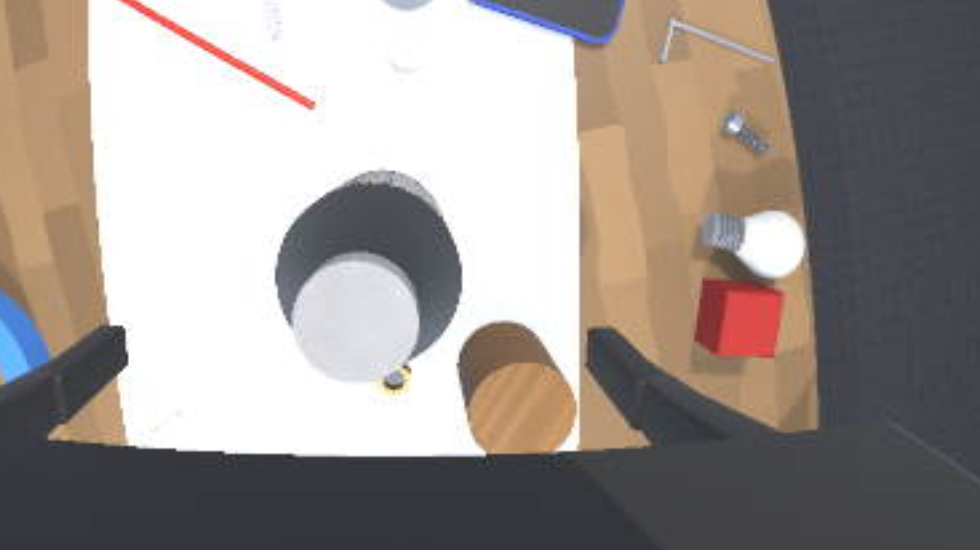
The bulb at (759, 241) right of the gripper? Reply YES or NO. YES
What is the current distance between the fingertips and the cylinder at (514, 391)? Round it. It's 14 cm.
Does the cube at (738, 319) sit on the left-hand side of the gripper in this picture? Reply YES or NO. NO
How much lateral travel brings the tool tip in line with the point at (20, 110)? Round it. 19 cm to the left, approximately.
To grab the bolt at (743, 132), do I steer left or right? Right for the bolt at (743, 132).
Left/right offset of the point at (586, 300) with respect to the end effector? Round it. I'd say 10 cm to the right.
